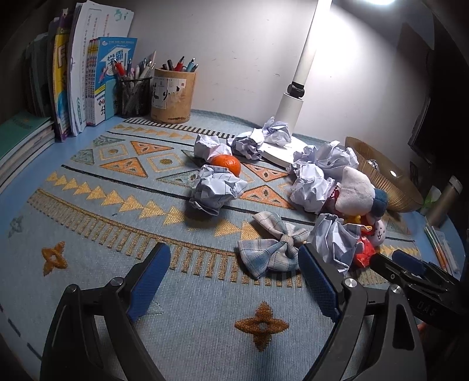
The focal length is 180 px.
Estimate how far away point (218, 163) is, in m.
0.22
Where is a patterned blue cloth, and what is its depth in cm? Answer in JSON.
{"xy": [259, 254], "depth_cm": 15.1}
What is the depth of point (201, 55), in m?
0.33
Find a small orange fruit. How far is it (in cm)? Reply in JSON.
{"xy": [228, 161], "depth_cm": 22.5}
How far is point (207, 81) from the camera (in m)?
0.37
